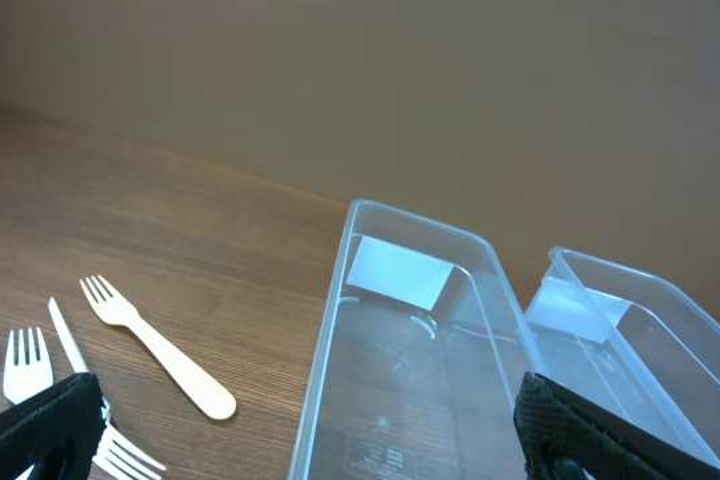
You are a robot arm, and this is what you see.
**If you want to line up with the white forks, is it a left or a right move?**
Aligning the TCP with the white forks requires a shift to the left.

**Give the along-axis distance from the fingertip plane to the white forks. Report lengths in inches. Roughly is fine.**
Looking down the gripper's axis, the fingertips are behind the white forks by 5 inches.

**is the cream fork left of the jaws**
Yep.

**How far forward is the cream fork, measured from the fingertips along where the gripper points? Report lengths in inches. Roughly is fine.**
Counting only the direction the gripper points, the cream fork is ahead of the jaw tips by 7 inches.

